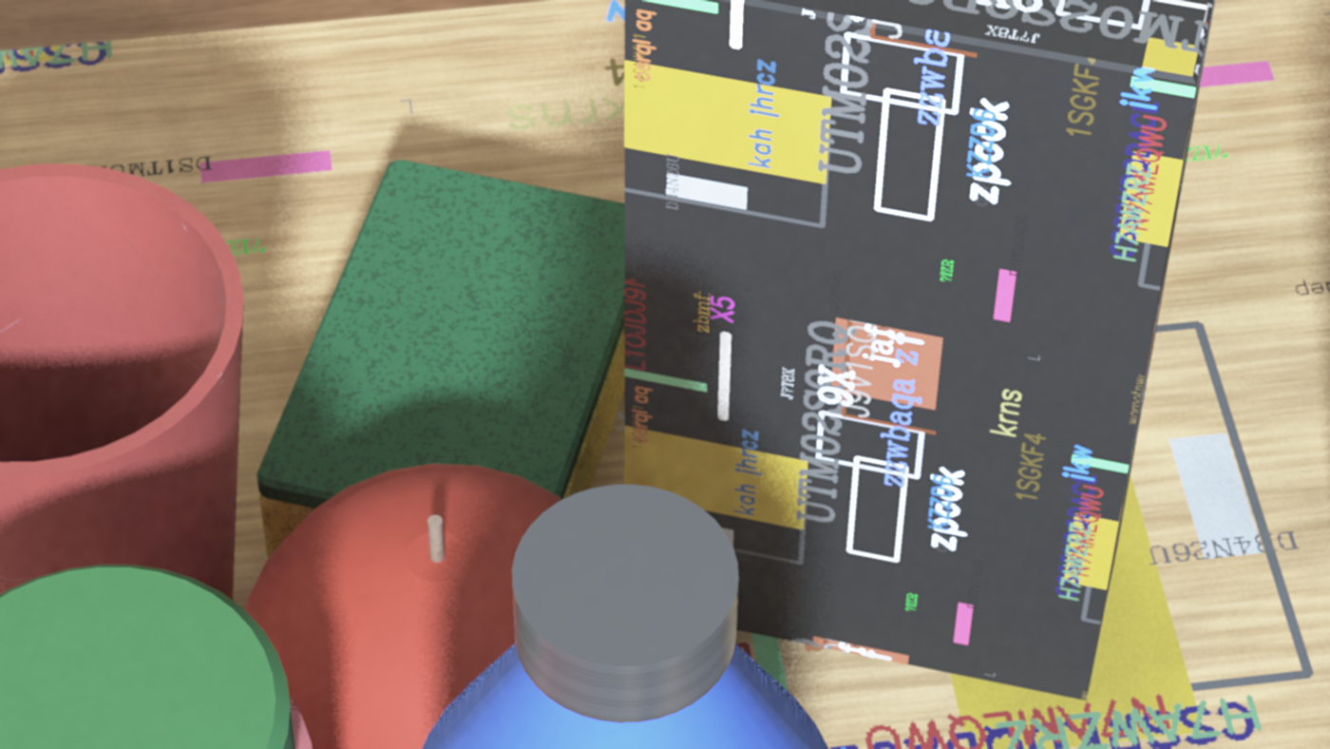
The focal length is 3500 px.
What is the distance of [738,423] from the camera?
0.64 metres

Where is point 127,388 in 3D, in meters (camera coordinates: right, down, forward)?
(-0.101, 0.003, 0.659)

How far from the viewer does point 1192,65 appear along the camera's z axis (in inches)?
21.49

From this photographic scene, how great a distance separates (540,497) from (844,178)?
3.50 inches

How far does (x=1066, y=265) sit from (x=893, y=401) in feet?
0.17

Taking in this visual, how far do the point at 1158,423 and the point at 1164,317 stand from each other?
29 millimetres

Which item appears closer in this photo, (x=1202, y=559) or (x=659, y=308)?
(x=659, y=308)

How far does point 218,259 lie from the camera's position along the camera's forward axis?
24.08 inches

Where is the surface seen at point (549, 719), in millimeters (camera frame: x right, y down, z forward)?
(-16, 47, 473)

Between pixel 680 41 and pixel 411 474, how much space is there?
107 mm

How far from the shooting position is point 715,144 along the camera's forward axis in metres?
0.58

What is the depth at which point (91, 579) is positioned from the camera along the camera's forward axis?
53.4 cm

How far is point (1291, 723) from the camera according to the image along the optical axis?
0.67 metres

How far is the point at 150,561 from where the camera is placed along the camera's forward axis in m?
0.61

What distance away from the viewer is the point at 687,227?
23.55 inches

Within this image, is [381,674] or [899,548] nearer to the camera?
[381,674]

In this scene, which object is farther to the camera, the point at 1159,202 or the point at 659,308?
the point at 659,308
